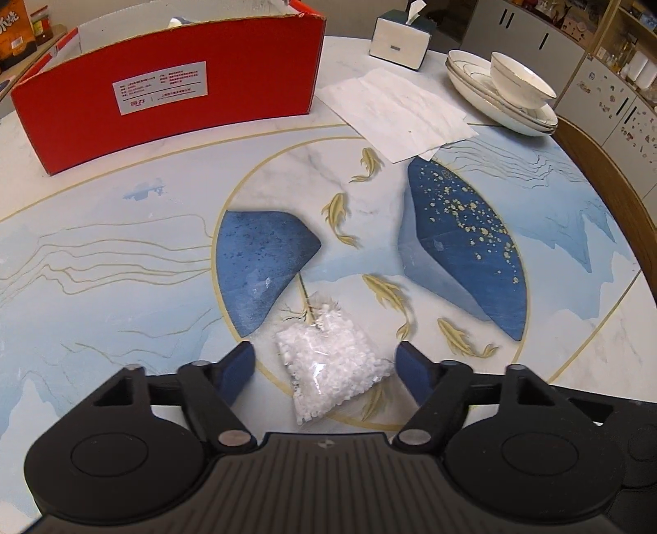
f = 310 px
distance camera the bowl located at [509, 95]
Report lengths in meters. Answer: approx. 0.320 m
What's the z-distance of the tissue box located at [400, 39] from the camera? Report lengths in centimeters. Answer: approx. 35.8 cm
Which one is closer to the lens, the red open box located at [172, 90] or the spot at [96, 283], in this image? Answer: the spot at [96, 283]
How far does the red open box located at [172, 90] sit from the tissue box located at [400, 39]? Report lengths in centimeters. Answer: approx. 35.5 cm
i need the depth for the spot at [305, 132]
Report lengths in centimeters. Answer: approx. 26.5 cm
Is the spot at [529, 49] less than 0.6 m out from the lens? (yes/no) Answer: no
